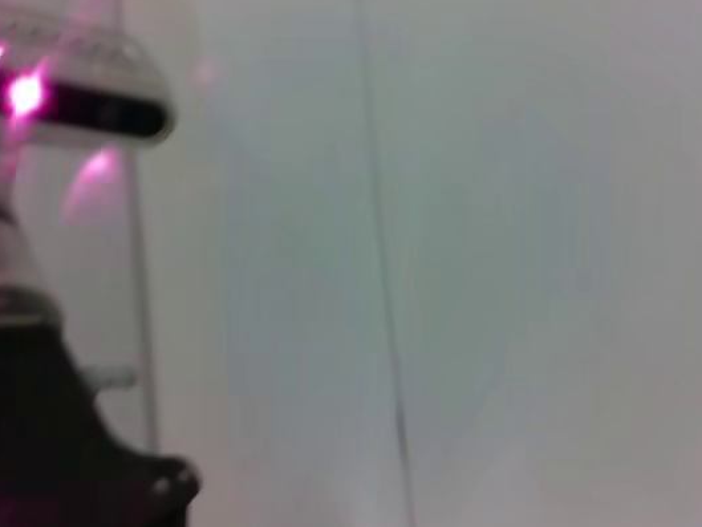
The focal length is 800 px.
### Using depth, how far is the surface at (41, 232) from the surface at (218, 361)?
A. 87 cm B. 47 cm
B.

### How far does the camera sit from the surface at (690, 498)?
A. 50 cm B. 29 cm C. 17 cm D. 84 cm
A.

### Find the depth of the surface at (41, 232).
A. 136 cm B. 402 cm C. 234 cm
A.

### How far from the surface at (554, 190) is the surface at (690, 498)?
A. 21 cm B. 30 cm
A.

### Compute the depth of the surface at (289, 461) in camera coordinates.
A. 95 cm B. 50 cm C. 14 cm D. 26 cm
A.

